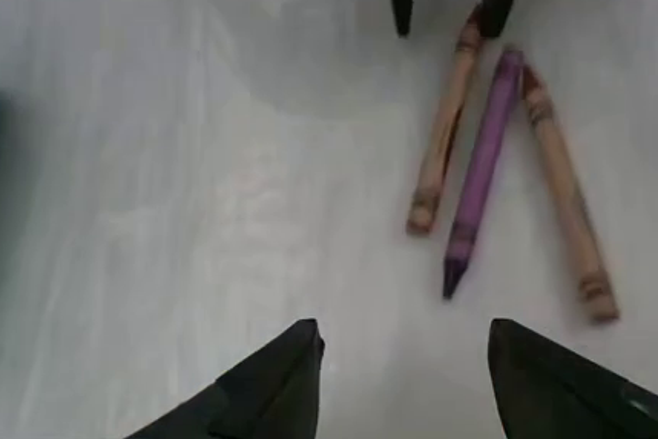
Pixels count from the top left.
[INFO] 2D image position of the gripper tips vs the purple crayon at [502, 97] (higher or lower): lower
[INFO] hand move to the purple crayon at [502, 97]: 0.040m right; 0.049m up; 0.086m forward
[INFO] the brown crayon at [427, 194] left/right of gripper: right
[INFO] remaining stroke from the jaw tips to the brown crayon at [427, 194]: 0.066m
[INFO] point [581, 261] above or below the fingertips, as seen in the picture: above
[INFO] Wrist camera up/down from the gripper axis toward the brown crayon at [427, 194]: up
